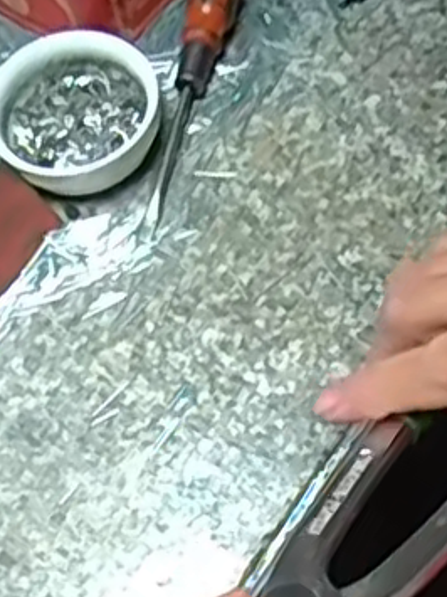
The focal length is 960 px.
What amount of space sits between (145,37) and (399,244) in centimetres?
16.2

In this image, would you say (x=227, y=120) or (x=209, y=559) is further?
(x=227, y=120)

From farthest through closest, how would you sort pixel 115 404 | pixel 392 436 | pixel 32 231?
pixel 32 231 > pixel 115 404 > pixel 392 436

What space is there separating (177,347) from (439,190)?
128 mm

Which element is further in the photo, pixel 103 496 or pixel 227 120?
pixel 227 120

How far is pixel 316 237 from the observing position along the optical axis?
0.396 metres

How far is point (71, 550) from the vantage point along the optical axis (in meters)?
0.339

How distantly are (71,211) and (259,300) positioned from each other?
9.2 cm

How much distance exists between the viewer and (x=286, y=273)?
15.33 inches

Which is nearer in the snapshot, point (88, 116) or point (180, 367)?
point (180, 367)

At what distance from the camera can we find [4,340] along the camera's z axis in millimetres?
387

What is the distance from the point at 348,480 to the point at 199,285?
0.155m

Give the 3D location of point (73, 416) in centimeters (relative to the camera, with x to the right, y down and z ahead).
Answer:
(-5.8, 4.5, 36.7)

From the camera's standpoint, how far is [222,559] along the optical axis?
0.331 metres

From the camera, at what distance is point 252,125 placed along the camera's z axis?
43.0cm

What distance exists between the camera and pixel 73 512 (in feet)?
1.137

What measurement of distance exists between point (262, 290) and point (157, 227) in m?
0.054

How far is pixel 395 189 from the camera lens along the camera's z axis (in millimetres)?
404

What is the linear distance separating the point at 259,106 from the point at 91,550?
0.687 feet

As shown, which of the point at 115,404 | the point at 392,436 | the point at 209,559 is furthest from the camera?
the point at 115,404

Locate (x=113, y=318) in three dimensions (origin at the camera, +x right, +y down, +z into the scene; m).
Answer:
(-0.044, 0.008, 0.387)

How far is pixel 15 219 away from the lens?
405 mm

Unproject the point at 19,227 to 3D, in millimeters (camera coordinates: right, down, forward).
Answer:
(-85, -29, 405)
